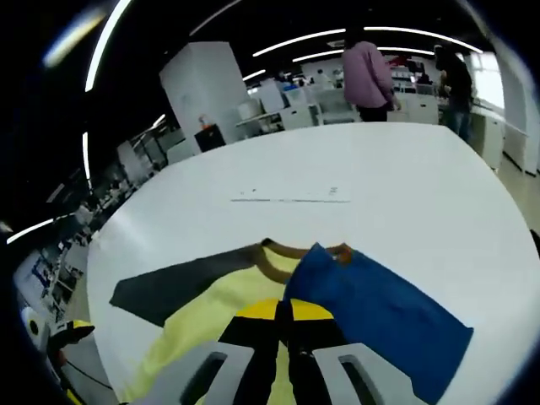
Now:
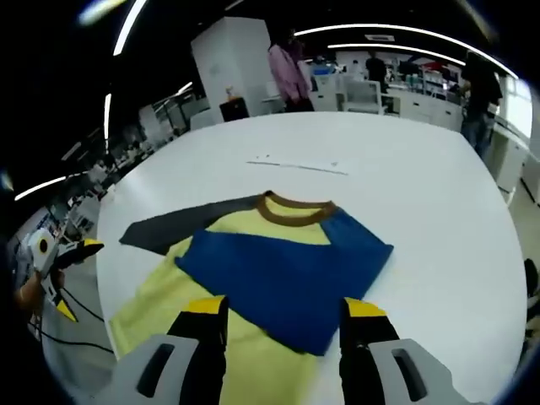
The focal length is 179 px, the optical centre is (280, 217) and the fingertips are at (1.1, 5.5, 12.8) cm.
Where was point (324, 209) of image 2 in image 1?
[339, 256]
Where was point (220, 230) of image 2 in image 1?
[217, 297]
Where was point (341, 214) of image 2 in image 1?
[360, 260]
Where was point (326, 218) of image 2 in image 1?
[342, 266]
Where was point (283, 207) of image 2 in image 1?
[288, 260]
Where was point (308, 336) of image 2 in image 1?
out of view
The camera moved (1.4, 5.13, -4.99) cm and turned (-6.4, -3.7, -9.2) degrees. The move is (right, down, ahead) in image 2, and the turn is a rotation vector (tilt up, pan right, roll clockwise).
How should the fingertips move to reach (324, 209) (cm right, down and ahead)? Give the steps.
Same point in image 1: (339, 256)
Lens distortion: small
Corrected for the turn = (339, 256) rotated by (6.4, 3.7, 9.2) degrees = (345, 246)
Shift in y = 246 - 209 = 37 px
Pixels from centre = 246 - 217 = 29 px
Depth = (focal length * move down - pixels from centre * move ahead) / shift = (179 * 5.13 - 29 * (-4.99)) / 37 = (918.27 - (-144.71)) / 37 = 1062.98 / 37 = 28.7 cm
Right of the camera ≈ 7.2 cm
Down from the camera ≈ -1.2 cm
From the fingertips = (right, down, depth) - fingertips = (7.2, -1.2, 28.7) - (1.1, 5.5, 12.8) = (6.1, -6.7, 15.9) cm
Would the fingertips close on that exact spot? no
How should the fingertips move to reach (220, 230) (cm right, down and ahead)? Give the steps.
Same point in image 1: (217, 297)
Lens distortion: too large to triangulate
Depth ≈ 29.8 cm
Right of the camera ≈ -10.3 cm
Down from the camera ≈ 2.3 cm
From the fingertips = (right, down, depth) - fingertips = (-10.3, 2.3, 29.8) - (1.1, 5.5, 12.8) = (-11.4, -3.2, 17.0) cm
Would the fingertips close on that exact spot? no
